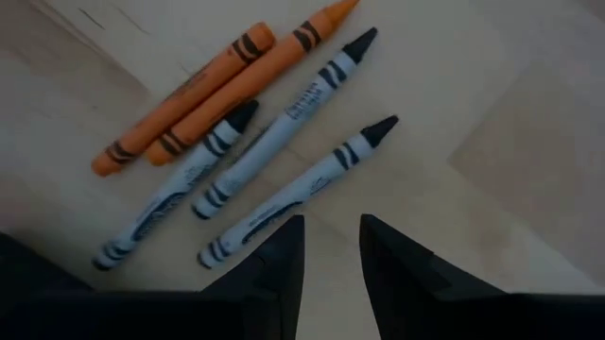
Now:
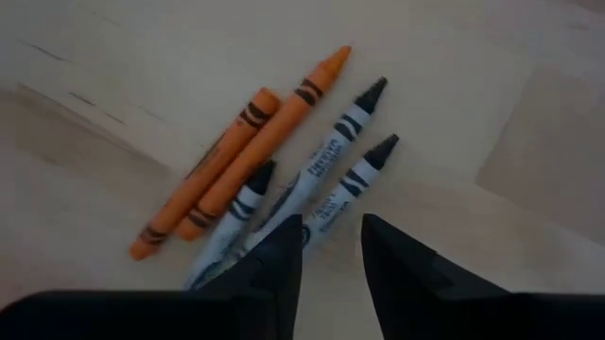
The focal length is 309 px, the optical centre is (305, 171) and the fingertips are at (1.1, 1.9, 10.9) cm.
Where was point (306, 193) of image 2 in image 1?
[280, 135]
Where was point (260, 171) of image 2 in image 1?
[242, 108]
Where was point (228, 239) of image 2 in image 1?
[198, 171]
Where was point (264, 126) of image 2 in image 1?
[254, 61]
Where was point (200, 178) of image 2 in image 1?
[179, 103]
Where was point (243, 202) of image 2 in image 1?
[220, 137]
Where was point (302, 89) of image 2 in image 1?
[301, 31]
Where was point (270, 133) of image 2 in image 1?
[260, 71]
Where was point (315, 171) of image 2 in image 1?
[292, 113]
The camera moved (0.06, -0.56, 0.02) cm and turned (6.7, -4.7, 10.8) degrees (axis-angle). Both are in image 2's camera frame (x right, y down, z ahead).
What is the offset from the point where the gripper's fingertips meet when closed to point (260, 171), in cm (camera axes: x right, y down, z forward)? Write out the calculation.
Same point in image 1: (242, 108)
Lens distortion: small
With the camera's turn undone = (242, 108) rotated by (-6.7, 4.7, -10.8) degrees = (262, 155)
Shift in y = 155 - 171 = -16 px
Pixels from centre = 155 - 171 = -16 px
Depth = (focal length · move down - pixels from centre · move ahead) / shift = (309 · (-0.56) - (-16) · 0.02) / (-16) = (-173.04 - (-0.32)) / (-16) = -172.72 / (-16) = 10.8 cm
Right of the camera = (x - centre x) · depth / focal length = (260 - 305) · 10.8 / 309 = -1.6 cm
Down from the camera = (y - centre y) · depth / focal length = (171 - 171) · 10.8 / 309 = 0.0 cm
From the fingertips = (right, down, depth) - fingertips = (-1.6, 0.0, 10.8) - (1.1, 1.9, 10.9) = (-2.7, -1.9, -0.1) cm
Would closing now pinch that exact spot? maybe
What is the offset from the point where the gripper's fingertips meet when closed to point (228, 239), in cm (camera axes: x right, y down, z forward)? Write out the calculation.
Same point in image 1: (198, 171)
Lens distortion: small
With the camera's turn undone = (198, 171) rotated by (-6.7, 4.7, -10.8) degrees = (230, 224)
Shift in y = 224 - 239 = -15 px
Pixels from centre = 224 - 171 = 53 px
Depth = (focal length · move down - pixels from centre · move ahead) / shift = (309 · (-0.56) - 53 · 0.02) / (-15) = (-173.04 - 1.06) / (-15) = -174.1 / (-15) = 11.6 cm
Right of the camera = (x - centre x) · depth / focal length = (228 - 305) · 11.6 / 309 = -2.9 cm
Down from the camera = (y - centre y) · depth / focal length = (239 - 171) · 11.6 / 309 = 2.6 cm
From the fingertips = (right, down, depth) - fingertips = (-2.9, 2.6, 11.6) - (1.1, 1.9, 10.9) = (-4.0, 0.7, 0.7) cm
Would closing now pinch that exact spot? maybe
